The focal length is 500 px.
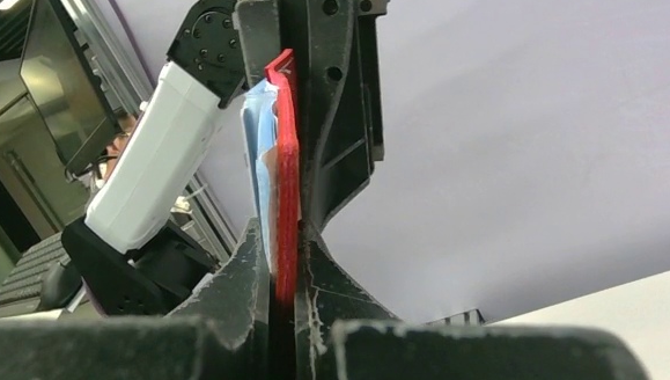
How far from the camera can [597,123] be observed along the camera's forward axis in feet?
2.080

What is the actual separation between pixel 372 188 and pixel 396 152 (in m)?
0.065

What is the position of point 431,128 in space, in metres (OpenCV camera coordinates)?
(0.126, -0.083, 0.676)

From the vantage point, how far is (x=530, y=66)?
2.043 ft

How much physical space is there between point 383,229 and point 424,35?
11.06 inches

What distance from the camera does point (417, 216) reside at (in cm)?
72.9

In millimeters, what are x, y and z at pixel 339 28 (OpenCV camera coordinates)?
(2, -76, 234)

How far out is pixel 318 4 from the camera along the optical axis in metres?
0.234

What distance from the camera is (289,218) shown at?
0.101 meters

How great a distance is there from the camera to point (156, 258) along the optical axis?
444mm

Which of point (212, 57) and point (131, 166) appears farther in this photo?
point (131, 166)

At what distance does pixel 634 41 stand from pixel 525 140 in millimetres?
159

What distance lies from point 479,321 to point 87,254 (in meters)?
0.551

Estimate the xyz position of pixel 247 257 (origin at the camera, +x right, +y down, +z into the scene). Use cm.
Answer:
(-2.0, 1.5, 11.0)

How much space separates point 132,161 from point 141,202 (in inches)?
1.38

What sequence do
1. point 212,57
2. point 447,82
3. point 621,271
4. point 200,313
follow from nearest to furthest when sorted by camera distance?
point 200,313, point 212,57, point 447,82, point 621,271

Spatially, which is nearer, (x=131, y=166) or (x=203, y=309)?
(x=203, y=309)

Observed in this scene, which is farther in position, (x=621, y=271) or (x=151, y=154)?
(x=621, y=271)

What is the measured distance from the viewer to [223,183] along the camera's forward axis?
77.3 cm

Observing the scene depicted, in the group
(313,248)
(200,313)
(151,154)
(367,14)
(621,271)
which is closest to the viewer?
(200,313)

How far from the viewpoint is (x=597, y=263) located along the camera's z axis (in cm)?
69.8

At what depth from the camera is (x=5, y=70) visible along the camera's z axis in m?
4.121

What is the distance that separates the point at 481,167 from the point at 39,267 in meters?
0.647
